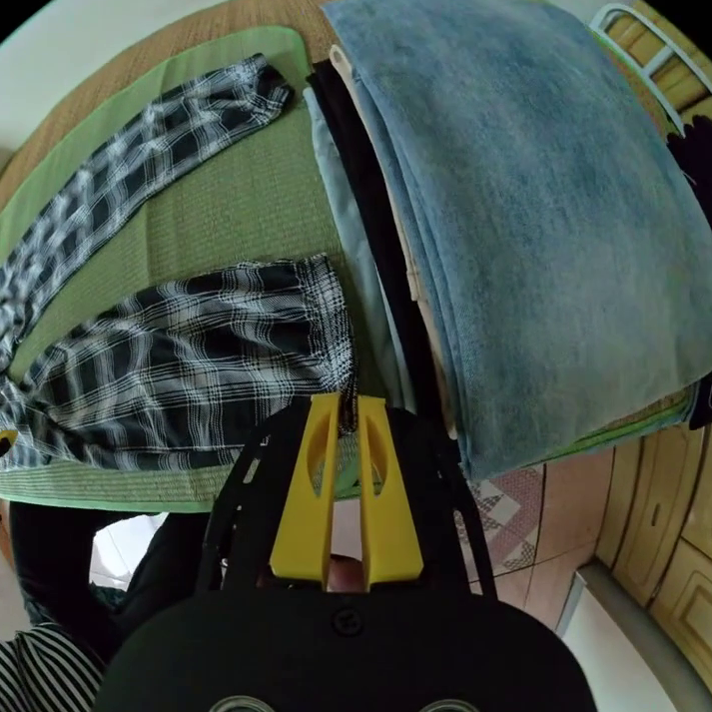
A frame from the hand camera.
Q: Between the surface at column 398, row 344 and the surface at column 284, row 158, how much farther out is the latter, in centimeters? Use a full sentence.
A: How much farther the surface at column 284, row 158 is than the surface at column 398, row 344 from the camera: 4.0 cm.
Q: What's the front-to-back distance from the surface at column 485, row 393 to the surface at column 198, row 461, relative to the camera, in centimeters? Use a full sentence.
A: With the surface at column 485, row 393 set to zero depth, the surface at column 198, row 461 sits at 8.5 cm.
Q: How far away does the surface at column 125, row 446 sit from the point where this was shot, in centimeters? Use a full sentence.
A: The range from the camera to the surface at column 125, row 446 is 24.0 cm.
Q: Give me the direct distance from the surface at column 398, row 344 to the surface at column 284, row 158. Use centimeters. Use a full sentence.
A: The straight-line distance between the surface at column 398, row 344 and the surface at column 284, row 158 is 23.2 cm.
Q: Could you figure out which of the surface at column 482, row 276 and the surface at column 290, row 324 is farther away? Use a full sentence.
A: Depth comparison of the surface at column 482, row 276 and the surface at column 290, row 324: the farther is the surface at column 290, row 324.
Q: Measure the straight-line distance from the surface at column 290, row 324 to the surface at column 198, row 461. Use centimeters. Use a full sentence.
A: The surface at column 290, row 324 and the surface at column 198, row 461 are 16.0 cm apart.
Q: Please compute the straight-line distance between the surface at column 125, row 446 and the surface at column 482, row 276. Use centimeters. Use a full sentence.
A: The actual distance between the surface at column 125, row 446 and the surface at column 482, row 276 is close to 36.7 cm.
